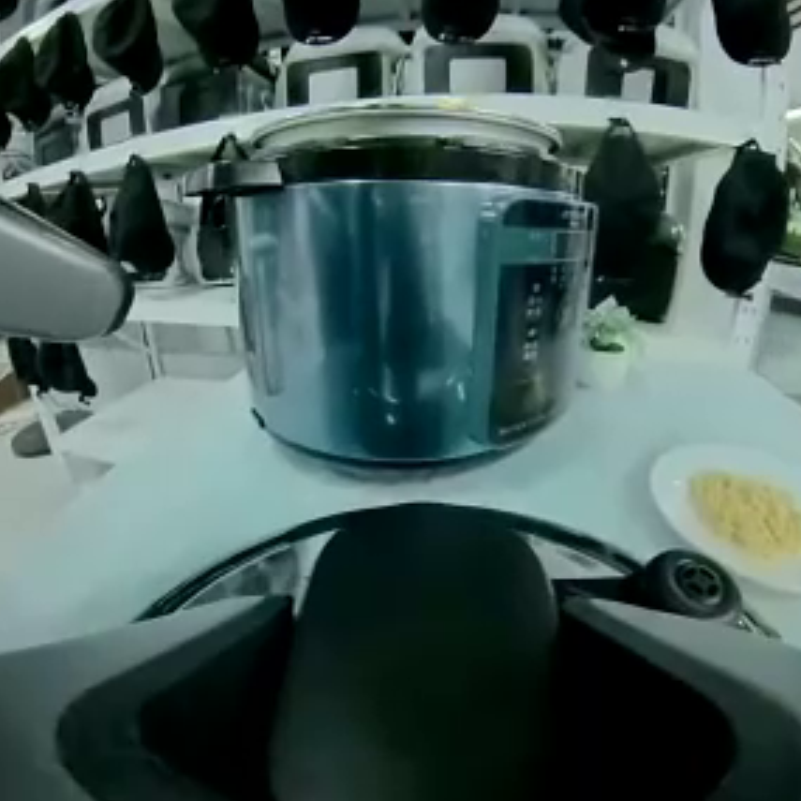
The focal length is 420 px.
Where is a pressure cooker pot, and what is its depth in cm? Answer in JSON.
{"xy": [411, 243], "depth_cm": 19.3}
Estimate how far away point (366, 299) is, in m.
0.205
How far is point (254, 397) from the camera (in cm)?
27.7
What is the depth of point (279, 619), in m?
0.097
